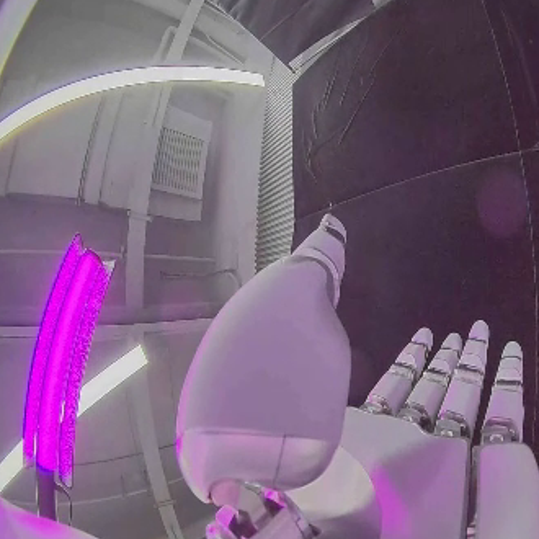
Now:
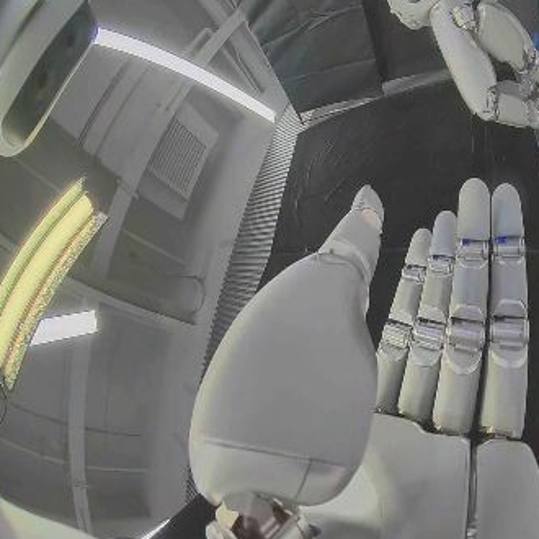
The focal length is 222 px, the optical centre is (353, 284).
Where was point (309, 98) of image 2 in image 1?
[294, 43]
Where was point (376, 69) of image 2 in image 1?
out of view
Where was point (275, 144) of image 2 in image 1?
[271, 106]
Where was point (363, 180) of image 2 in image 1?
[374, 108]
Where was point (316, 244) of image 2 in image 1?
[338, 194]
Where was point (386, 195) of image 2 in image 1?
[405, 114]
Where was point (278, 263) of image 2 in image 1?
[305, 227]
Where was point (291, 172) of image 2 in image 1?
[295, 128]
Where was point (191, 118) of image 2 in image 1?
[181, 119]
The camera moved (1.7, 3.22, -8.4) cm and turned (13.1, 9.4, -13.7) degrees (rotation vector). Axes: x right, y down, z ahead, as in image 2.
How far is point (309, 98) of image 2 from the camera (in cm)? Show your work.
Same point in image 1: (294, 43)
Lens distortion: too large to triangulate
Estimated depth ≈ 121.0 cm
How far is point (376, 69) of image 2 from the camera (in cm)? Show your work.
Same point in image 1: out of view, so can't triangulate
Estimated depth ≈ 102.8 cm
